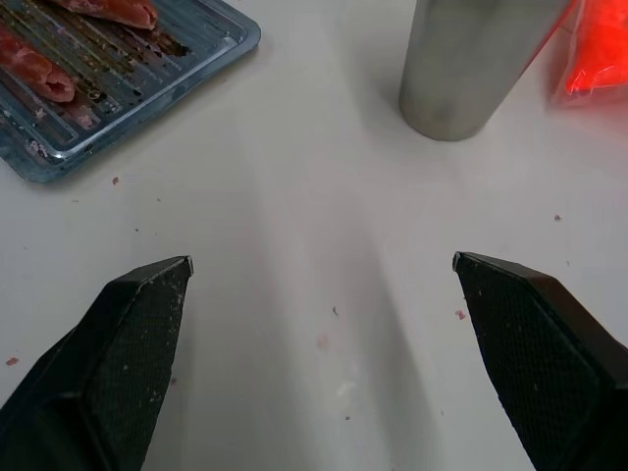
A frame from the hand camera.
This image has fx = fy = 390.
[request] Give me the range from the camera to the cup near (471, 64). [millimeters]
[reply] about 161 mm
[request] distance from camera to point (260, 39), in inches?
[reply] about 8.9 in
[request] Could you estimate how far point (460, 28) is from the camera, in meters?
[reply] about 0.150 m
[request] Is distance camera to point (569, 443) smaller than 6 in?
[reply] yes
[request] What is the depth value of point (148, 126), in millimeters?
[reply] about 194 mm
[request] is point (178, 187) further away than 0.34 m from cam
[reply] no
